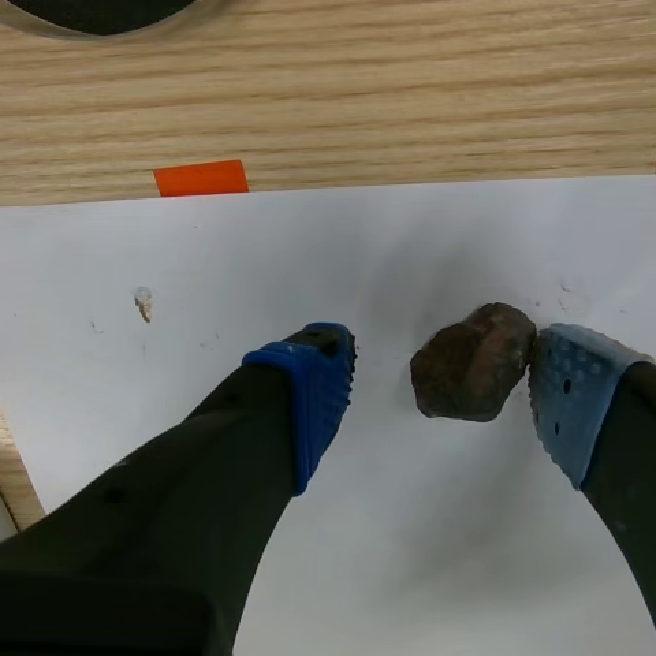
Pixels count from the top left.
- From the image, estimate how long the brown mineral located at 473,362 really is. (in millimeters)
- It's 33mm long.
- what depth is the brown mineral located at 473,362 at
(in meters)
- Around 0.118m.
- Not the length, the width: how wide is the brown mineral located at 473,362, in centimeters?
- Around 2.1cm, I'd say.
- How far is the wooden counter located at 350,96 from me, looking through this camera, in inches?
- Roughly 4.2in from the viewpoint.
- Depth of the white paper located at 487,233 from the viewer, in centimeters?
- I'd say 11.7cm.
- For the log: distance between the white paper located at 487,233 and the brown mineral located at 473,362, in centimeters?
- The distance is about 2.8cm.
